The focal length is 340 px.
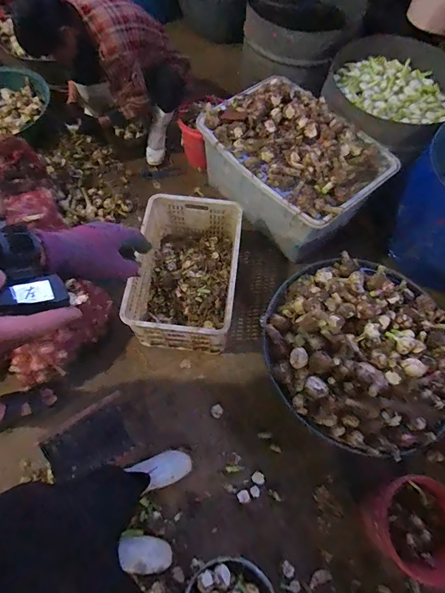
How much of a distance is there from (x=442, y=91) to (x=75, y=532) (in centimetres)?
221.8

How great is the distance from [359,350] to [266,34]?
1.489 m

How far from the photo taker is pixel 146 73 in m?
1.541

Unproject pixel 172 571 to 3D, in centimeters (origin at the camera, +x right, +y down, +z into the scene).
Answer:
(-15.2, 82.8, 106.5)

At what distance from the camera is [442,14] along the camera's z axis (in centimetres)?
163.2

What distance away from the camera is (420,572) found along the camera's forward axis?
1.034 meters

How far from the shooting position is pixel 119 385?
50.85 inches

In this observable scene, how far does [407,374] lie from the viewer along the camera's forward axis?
1.036 meters

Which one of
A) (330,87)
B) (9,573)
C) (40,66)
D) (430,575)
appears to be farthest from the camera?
(40,66)

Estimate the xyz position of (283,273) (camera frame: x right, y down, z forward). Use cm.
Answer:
(26.2, -10.2, 148.5)

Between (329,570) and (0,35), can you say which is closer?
(329,570)

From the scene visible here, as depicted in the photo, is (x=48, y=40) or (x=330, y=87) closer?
(x=48, y=40)

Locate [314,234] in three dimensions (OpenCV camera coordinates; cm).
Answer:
(37.3, -25.6, 138.7)

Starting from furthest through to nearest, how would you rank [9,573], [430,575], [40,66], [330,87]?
[40,66]
[330,87]
[430,575]
[9,573]

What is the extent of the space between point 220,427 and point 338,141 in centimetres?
117.8

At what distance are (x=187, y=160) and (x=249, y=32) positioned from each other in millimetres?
657

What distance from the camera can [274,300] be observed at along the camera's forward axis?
4.050 feet

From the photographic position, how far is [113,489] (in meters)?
0.906

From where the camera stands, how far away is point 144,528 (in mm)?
1093

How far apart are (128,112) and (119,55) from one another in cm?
21.5

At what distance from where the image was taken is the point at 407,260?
1.573m

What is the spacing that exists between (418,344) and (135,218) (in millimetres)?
1233

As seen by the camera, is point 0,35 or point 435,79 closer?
point 435,79
